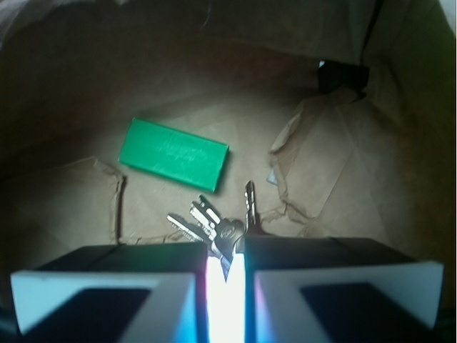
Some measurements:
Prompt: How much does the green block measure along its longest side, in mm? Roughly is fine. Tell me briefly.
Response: around 61 millimeters

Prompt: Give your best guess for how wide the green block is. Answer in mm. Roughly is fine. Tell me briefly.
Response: 28 millimeters or so.

